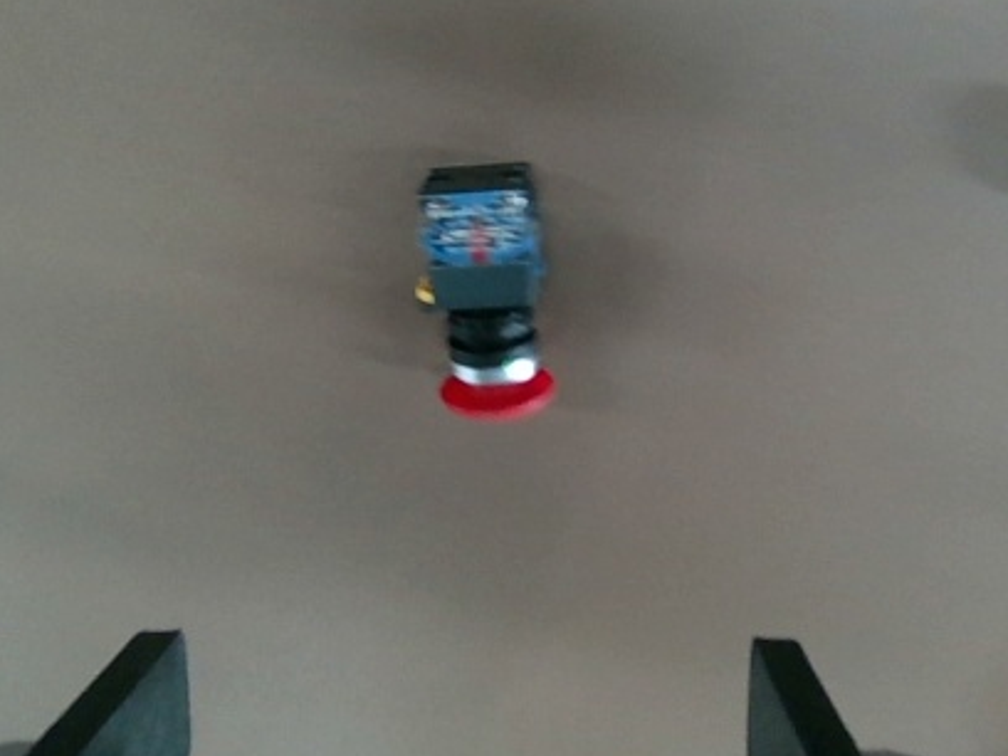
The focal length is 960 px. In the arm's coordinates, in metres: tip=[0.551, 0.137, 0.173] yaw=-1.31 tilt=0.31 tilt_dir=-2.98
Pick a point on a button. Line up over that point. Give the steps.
Button: at (485, 295)
Where the gripper would land: (514, 308)
Offset right in the image ≈ -0.009 m
Offset up in the image ≈ 0.005 m
Image right, in the arm's axes = (cos(yaw), sin(yaw)) = (cos(-1.31), sin(-1.31)) = (0.258, -0.966)
Image up, in the arm's axes = (-sin(yaw), cos(yaw)) = (0.966, 0.258)
Move = offset right · image right + offset up · image up = -0.009 · (0.258, -0.966) + 0.005 · (0.966, 0.258) = (0.003, 0.010) m
Target = tip + move = (0.551, 0.137) + (0.003, 0.010) = (0.554, 0.147) m
Distance to move = √(0.003² + 0.010²) = 0.010 m
Lined up to begin with (within 0.02 m)? 0.010 < 0.02, so yes
